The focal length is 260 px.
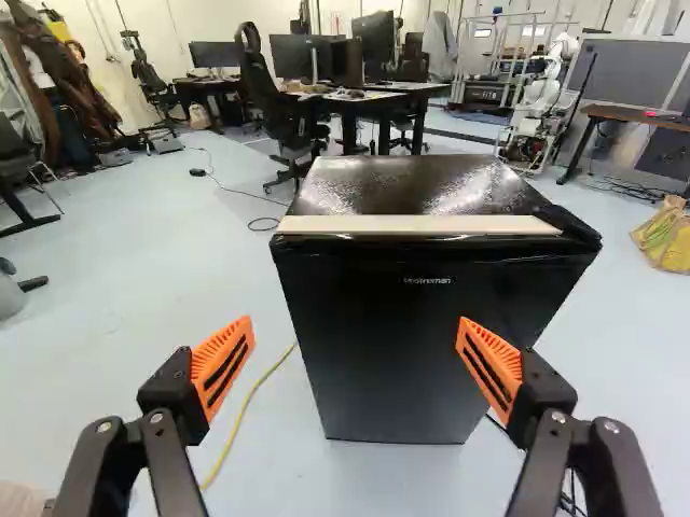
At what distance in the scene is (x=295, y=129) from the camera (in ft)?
6.58

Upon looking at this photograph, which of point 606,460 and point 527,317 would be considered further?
point 527,317

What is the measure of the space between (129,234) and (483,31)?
679.1cm

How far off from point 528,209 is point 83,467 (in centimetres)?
53.7

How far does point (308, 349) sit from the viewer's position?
0.53 metres

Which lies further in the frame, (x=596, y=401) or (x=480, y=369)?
(x=596, y=401)

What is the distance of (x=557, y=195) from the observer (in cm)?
230.6

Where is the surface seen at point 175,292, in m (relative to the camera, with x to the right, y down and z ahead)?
(-1.027, 0.120, 1.448)

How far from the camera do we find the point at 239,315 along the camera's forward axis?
4.268 ft

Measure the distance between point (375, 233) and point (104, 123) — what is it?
15.721 ft

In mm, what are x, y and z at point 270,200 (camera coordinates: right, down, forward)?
(-791, -643, 2349)

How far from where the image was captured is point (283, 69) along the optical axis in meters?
2.19

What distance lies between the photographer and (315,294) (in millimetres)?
427

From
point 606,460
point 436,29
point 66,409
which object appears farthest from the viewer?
point 436,29

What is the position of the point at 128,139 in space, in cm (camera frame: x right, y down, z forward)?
(-327.7, -190.0, 361.1)

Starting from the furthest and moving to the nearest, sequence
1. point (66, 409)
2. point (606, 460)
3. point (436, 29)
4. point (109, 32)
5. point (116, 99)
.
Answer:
point (436, 29)
point (116, 99)
point (109, 32)
point (66, 409)
point (606, 460)

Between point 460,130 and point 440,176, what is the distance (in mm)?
4422

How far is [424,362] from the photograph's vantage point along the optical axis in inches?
21.17

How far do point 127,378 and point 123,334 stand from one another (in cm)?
29.0

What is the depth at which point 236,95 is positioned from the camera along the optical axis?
4489mm

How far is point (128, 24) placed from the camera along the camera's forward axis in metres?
3.61

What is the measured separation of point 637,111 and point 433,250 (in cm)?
310.2

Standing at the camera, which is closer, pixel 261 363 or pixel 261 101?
pixel 261 363
